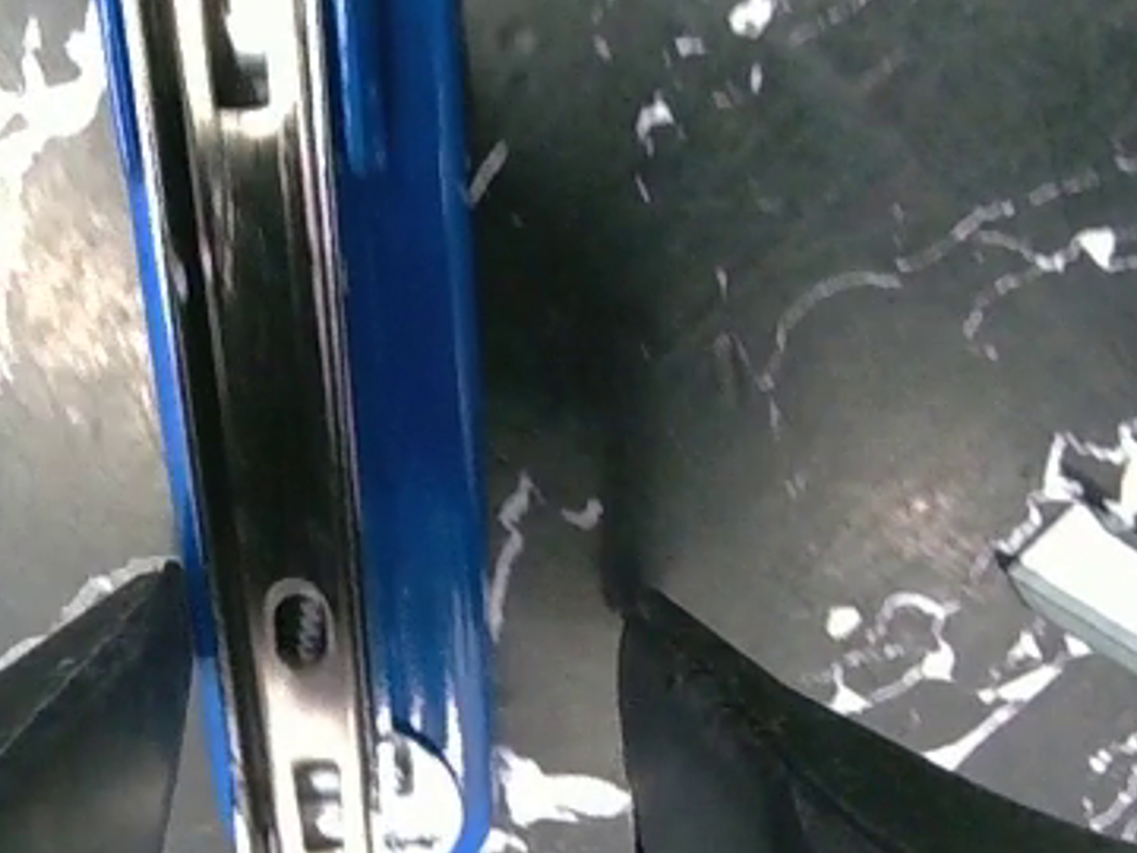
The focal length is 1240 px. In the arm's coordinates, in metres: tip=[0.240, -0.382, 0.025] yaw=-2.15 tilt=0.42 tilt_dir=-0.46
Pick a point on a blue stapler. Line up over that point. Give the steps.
Blue stapler: at (380, 169)
Going straight down, the gripper lands at: (400, 619)
Gap right in the image: about -0.002 m
Gap up in the image: about 0.054 m
Image right, in the arm's axes = (cos(yaw), sin(yaw)) = (cos(-2.15), sin(-2.15)) = (-0.547, -0.837)
Image up, in the arm's axes = (-sin(yaw), cos(yaw)) = (0.837, -0.547)
Move = gap right * image right + gap up * image up = -0.002 * (-0.547, -0.837) + 0.054 * (0.837, -0.547) = (0.046, -0.028) m
Goal = tip + move = (0.240, -0.382) + (0.046, -0.028) = (0.286, -0.410) m
Length of the move = sqrt(0.046^2 + (-0.028)^2) = 0.054 m
Lined up to begin with (within 0.02 m)? 0.054 >= 0.02, so no
